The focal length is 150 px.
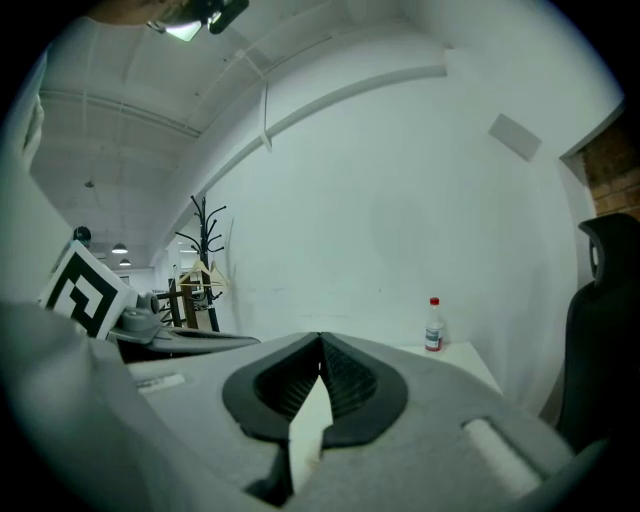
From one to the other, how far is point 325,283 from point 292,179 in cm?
64.7

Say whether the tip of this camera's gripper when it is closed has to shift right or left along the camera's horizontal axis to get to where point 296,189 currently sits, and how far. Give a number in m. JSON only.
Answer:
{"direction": "left", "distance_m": 0.137}

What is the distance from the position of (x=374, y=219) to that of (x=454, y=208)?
1.147ft

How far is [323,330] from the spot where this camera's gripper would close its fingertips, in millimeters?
739

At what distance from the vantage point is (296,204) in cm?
84.1

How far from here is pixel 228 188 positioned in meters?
1.214

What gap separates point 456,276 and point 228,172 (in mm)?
1868

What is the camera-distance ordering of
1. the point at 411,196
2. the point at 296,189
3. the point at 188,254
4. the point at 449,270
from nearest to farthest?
the point at 449,270 → the point at 411,196 → the point at 296,189 → the point at 188,254

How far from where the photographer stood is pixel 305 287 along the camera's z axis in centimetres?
81.1

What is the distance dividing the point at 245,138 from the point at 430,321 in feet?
5.728

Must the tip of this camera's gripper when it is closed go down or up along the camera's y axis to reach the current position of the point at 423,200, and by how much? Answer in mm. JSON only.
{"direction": "up", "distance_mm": 283}

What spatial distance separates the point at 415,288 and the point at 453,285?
16.1 cm

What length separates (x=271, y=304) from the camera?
936 millimetres

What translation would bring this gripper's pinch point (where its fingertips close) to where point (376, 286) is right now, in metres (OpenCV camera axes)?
(0.254, 0.089, 0.534)

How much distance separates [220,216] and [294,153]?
93.9 centimetres

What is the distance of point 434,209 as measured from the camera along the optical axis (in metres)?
0.526

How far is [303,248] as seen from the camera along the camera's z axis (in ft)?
2.680

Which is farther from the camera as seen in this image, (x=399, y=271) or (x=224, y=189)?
(x=224, y=189)

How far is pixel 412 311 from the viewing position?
56.4 centimetres

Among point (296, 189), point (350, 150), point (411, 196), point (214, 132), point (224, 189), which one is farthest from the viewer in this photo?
point (214, 132)

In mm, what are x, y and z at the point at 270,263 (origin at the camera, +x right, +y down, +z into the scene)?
(-323, 56, 936)

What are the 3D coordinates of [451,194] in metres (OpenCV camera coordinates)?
(0.546, -0.252, 0.489)

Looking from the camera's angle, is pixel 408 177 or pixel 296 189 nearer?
pixel 408 177

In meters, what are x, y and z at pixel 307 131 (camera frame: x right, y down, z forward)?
(-0.087, -0.799, 0.815)

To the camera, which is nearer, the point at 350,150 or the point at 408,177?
the point at 408,177

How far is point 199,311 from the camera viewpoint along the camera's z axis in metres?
4.469

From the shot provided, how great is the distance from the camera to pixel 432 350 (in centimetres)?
42.5
